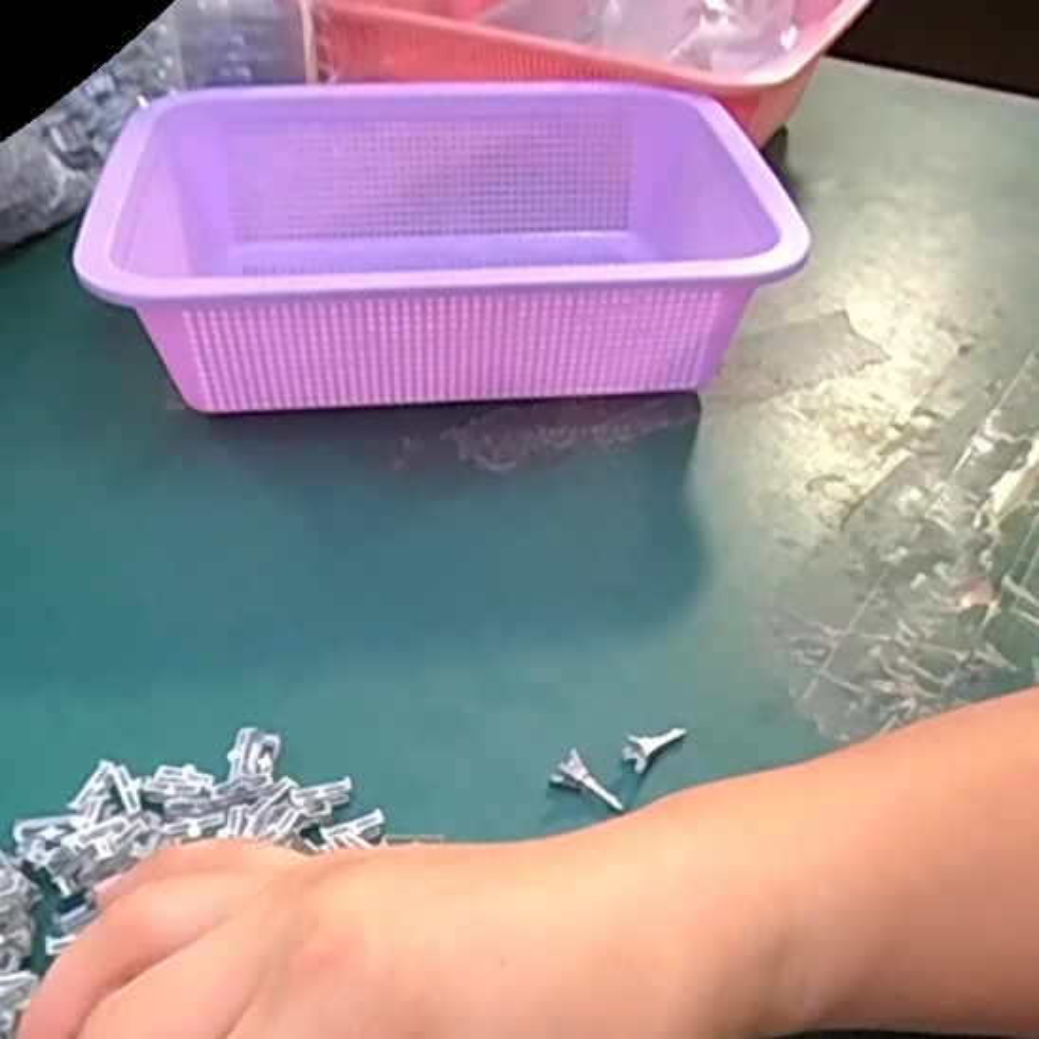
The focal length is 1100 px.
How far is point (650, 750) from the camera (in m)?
0.311
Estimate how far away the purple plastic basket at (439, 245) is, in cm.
46.8
